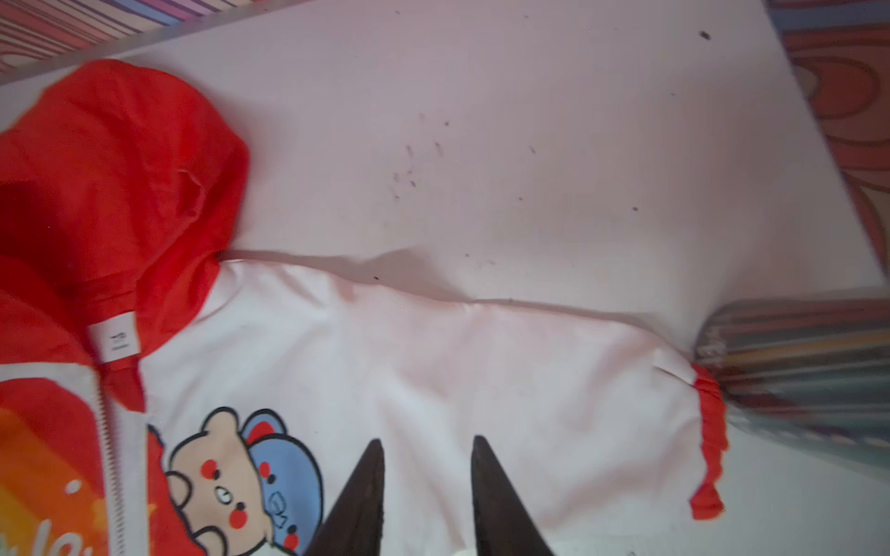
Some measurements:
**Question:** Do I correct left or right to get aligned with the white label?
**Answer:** left

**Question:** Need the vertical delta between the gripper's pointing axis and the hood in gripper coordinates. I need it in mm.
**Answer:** 54 up

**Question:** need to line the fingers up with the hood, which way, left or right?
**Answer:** left

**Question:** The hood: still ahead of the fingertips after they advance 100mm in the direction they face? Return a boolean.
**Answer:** true

